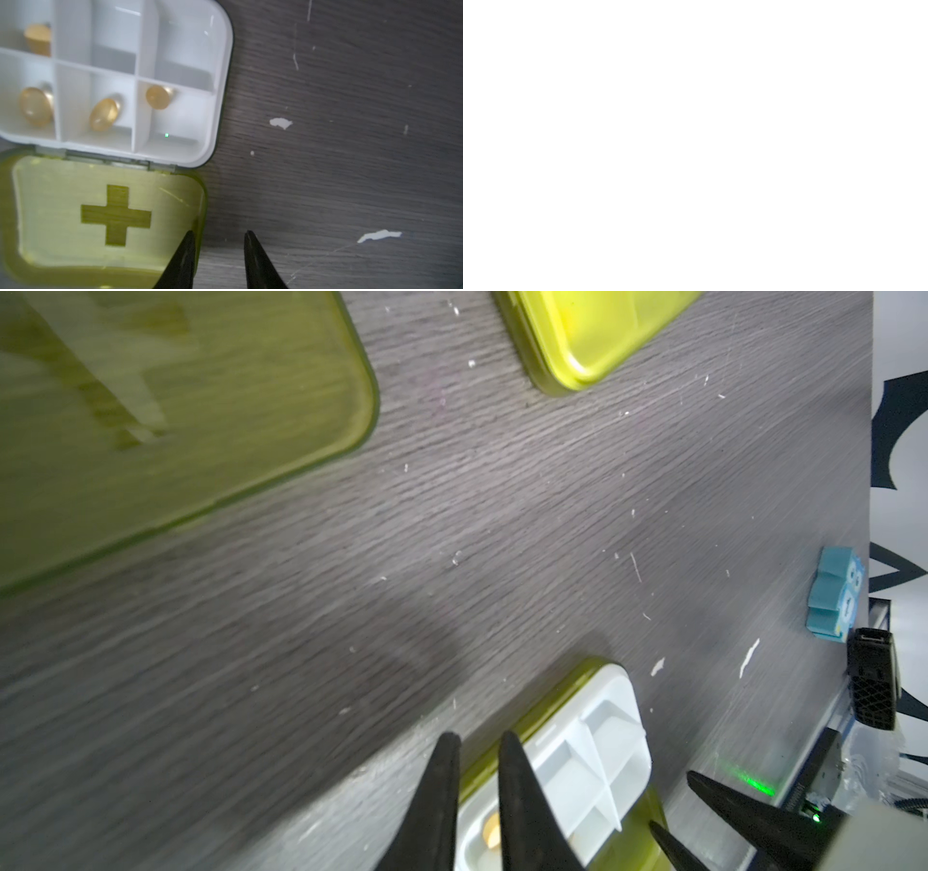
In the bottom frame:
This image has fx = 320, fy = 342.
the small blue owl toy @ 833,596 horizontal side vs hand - right
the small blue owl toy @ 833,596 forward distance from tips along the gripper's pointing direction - 16.8 centimeters
